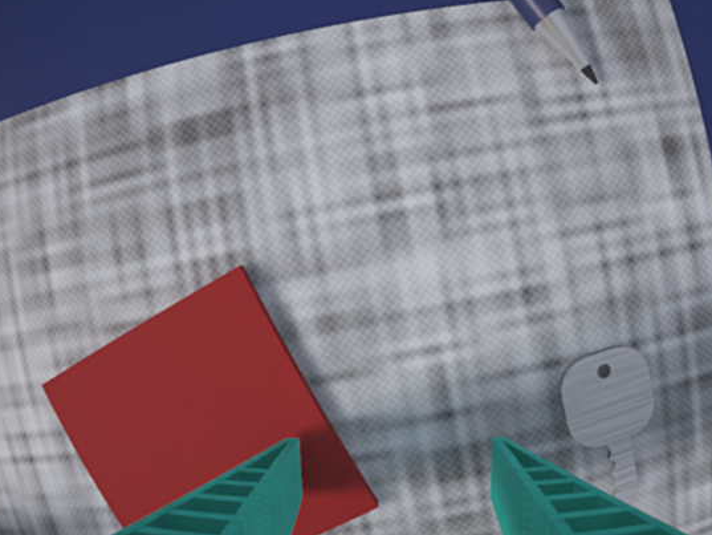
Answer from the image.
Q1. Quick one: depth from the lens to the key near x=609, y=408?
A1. The depth is 5.3 inches.

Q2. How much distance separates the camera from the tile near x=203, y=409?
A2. 5.6 inches.

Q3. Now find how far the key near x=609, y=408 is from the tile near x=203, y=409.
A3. Just about 4.3 inches.

